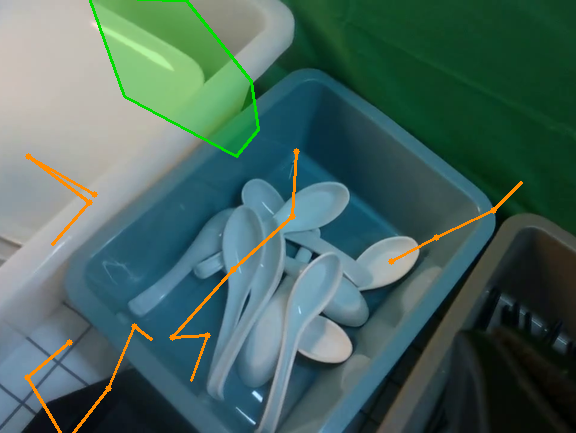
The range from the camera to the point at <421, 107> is 0.468 m.
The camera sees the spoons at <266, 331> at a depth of 0.462 m.
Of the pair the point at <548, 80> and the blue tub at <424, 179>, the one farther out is the blue tub at <424, 179>.
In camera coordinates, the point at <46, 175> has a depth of 0.481 m.
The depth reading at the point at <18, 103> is 0.511 m.
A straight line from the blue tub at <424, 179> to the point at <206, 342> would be 0.242 m long.
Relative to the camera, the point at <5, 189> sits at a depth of 0.470 m.
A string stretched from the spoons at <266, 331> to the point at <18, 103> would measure 0.311 m.
